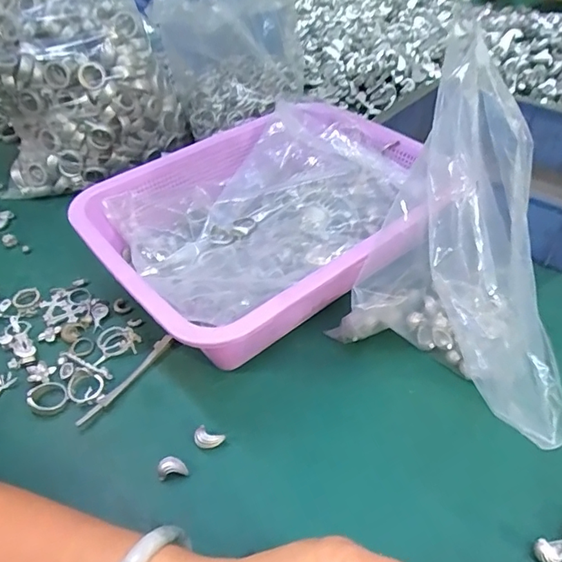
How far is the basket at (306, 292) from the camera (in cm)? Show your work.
Edge pixels: (146, 313), (405, 135)
Physical size ≈ 28.6 cm
Size in the image = √((405 - 146)² + (313 - 135)²) = 314 px
Focal length ≈ 490 px
Depth = focal length · physical size / size in the image = 490 · 28.6 / 314 = 44.6 cm
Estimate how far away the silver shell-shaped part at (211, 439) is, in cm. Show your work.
Edge pixels: (195, 431), (223, 443)
Physical size ≈ 2.1 cm
Size in the image = √((223 - 195)² + (443 - 431)²) = 30 px
Depth = focal length · physical size / size in the image = 490 · 2.1 / 30 = 34.3 cm
